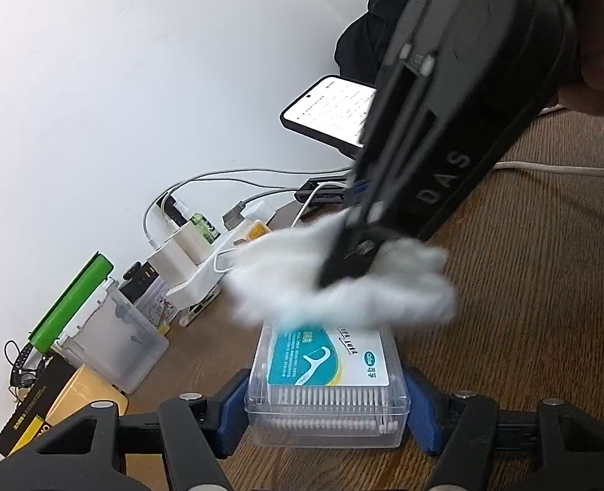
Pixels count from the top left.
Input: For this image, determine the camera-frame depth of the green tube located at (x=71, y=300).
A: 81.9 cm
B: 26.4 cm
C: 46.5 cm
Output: C
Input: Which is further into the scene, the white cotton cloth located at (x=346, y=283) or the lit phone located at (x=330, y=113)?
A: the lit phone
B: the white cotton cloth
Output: A
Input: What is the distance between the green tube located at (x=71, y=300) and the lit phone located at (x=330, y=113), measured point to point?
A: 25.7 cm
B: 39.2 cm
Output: B
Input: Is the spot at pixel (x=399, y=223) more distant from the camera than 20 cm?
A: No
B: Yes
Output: A
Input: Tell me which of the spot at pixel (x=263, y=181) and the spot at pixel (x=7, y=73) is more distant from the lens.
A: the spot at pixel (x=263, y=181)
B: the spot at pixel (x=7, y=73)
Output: A
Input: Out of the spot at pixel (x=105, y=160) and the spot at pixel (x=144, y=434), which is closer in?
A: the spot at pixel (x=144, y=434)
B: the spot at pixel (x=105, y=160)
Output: A
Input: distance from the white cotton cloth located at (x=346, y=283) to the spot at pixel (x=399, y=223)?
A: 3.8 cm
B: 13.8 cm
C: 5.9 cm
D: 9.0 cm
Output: A
